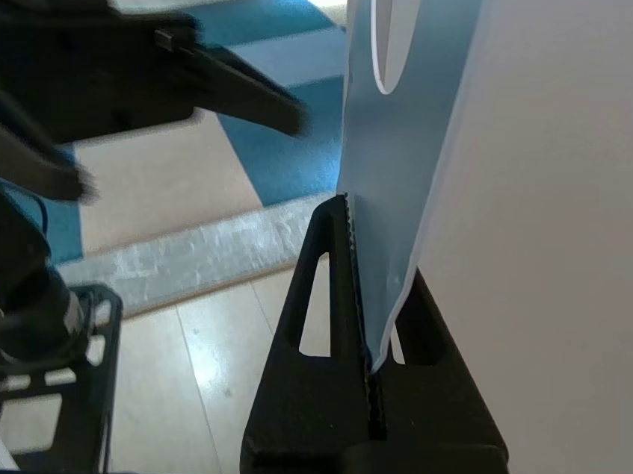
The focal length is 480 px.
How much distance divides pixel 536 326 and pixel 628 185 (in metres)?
0.17

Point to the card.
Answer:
(383, 215)

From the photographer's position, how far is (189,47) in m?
0.20

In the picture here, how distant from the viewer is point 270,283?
1.25 m

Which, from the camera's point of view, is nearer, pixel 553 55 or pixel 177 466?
pixel 553 55

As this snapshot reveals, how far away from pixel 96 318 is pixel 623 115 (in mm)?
539

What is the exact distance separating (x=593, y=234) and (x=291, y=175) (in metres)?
1.24

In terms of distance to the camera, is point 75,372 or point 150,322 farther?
point 150,322

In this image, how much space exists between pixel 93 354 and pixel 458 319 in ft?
1.47

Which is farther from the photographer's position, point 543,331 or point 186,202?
point 186,202

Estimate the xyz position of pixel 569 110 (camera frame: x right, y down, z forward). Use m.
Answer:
(0.193, -0.097, 0.371)

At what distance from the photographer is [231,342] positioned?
1.13 meters

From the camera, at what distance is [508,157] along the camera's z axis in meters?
0.47

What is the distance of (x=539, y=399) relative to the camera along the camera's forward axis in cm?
45.5

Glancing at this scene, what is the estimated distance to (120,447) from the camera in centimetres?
97.7

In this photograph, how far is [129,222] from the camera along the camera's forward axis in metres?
1.43

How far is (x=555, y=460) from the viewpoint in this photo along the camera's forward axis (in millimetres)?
436

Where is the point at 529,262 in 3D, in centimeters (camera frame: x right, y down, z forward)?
(19.8, 2.4, 45.0)
